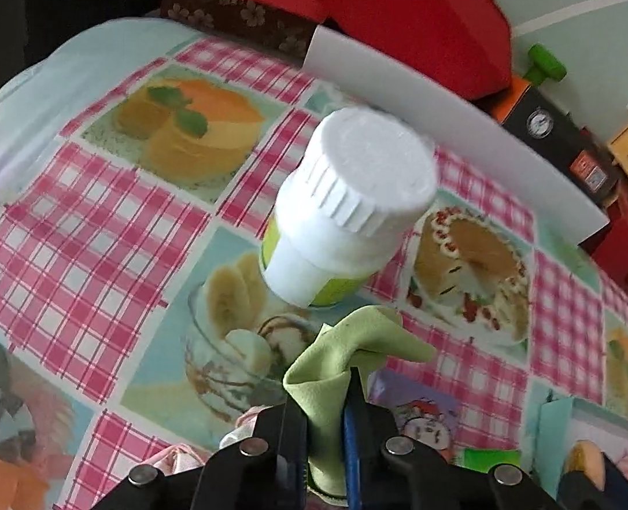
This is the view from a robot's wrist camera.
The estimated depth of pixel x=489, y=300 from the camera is 0.240 meters.
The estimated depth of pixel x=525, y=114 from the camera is 0.298 meters.
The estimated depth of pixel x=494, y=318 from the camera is 0.233 meters.
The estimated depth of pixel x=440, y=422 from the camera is 0.166 meters.
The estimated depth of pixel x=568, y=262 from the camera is 0.297 meters.
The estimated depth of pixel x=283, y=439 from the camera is 0.078 meters.
